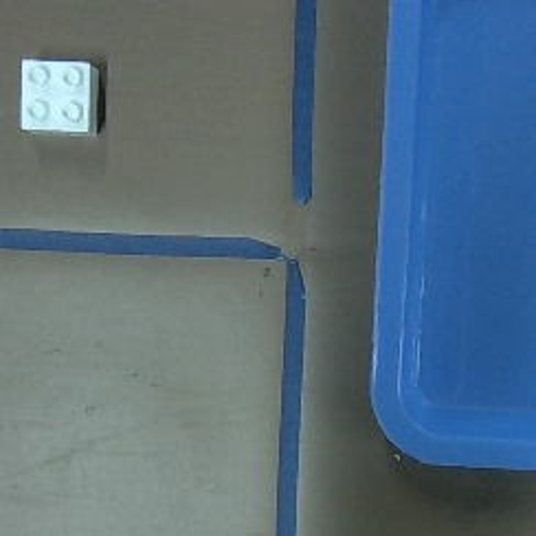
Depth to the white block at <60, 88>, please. Maybe 47.6 centimeters.
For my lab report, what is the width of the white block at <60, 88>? 3.6 centimeters
